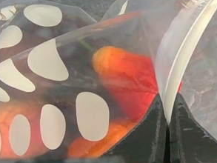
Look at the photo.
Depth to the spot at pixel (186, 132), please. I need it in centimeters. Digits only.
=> 9.5
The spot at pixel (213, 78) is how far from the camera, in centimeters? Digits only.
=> 38.1
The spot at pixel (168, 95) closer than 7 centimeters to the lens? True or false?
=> False
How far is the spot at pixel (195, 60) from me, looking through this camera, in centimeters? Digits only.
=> 37.8
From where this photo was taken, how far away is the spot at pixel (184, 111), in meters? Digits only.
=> 0.117
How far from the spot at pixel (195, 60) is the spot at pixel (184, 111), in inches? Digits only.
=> 10.8
